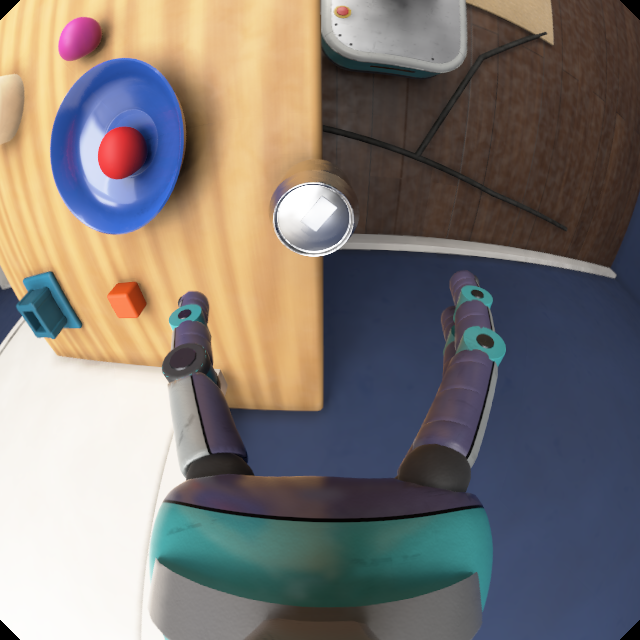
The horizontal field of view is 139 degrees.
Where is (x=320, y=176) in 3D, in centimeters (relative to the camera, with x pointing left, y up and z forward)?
(0.0, 9.6, 16.0)

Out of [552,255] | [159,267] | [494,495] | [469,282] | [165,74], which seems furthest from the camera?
[552,255]

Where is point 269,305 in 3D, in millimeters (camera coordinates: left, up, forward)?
(66, 19, 339)

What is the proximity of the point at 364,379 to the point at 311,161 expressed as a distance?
0.496m

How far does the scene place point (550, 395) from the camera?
510 millimetres

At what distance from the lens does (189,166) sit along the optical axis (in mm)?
214

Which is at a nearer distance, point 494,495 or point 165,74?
point 165,74

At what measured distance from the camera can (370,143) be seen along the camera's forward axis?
817 mm

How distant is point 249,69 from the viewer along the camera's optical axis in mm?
154

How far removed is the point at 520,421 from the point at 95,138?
2.960 feet

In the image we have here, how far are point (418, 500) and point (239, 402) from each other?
20.81 inches

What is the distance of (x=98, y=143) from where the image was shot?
168 millimetres

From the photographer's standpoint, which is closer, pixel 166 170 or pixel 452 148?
pixel 166 170

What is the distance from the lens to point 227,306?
0.339 m

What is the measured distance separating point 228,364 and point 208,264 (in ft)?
0.633

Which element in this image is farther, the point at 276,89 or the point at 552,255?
the point at 552,255

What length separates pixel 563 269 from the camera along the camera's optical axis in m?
1.048

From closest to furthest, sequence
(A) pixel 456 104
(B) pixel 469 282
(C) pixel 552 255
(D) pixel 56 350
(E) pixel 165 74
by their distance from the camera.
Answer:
(B) pixel 469 282 < (E) pixel 165 74 < (D) pixel 56 350 < (A) pixel 456 104 < (C) pixel 552 255

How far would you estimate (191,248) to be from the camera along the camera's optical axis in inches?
10.99

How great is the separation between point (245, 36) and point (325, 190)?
0.181 meters

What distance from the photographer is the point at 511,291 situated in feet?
2.829

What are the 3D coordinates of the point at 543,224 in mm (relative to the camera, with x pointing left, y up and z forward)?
(-1179, 504, 978)

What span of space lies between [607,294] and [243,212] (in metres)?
1.896
